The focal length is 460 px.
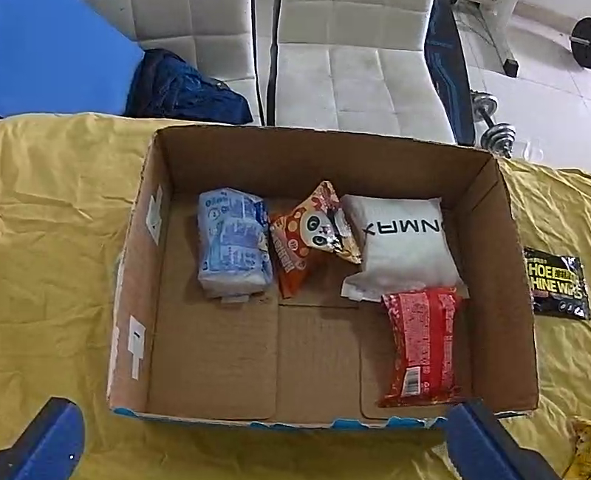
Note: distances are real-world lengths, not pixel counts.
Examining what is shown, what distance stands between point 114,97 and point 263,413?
0.676m

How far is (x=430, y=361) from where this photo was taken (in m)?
0.384

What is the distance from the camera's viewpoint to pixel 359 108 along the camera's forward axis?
0.994m

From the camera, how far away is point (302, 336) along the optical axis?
0.425m

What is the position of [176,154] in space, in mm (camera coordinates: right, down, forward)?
(-112, -82, 417)

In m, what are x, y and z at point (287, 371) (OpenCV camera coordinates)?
(-0.006, 0.122, 0.407)

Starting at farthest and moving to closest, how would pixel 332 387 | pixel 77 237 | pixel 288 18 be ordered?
pixel 288 18 > pixel 77 237 > pixel 332 387

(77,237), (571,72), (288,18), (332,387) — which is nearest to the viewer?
(332,387)

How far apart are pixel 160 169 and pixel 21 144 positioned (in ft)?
0.816

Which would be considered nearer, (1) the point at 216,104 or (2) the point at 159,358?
(2) the point at 159,358

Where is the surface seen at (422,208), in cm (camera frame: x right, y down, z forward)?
(12.3, -3.1, 42.8)

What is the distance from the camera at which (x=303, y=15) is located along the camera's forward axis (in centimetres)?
102.5

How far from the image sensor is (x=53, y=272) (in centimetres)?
43.0

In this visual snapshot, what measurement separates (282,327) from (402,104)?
75.7cm

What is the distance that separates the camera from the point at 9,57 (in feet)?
1.771

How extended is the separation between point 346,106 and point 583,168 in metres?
1.209

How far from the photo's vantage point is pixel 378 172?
444 millimetres

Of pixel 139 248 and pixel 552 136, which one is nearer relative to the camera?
pixel 139 248

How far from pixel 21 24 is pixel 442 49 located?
1.434m

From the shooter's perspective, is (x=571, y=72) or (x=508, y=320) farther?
(x=571, y=72)

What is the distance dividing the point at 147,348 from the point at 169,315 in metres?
0.045

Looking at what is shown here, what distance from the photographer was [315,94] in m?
1.005

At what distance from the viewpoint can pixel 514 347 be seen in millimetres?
356
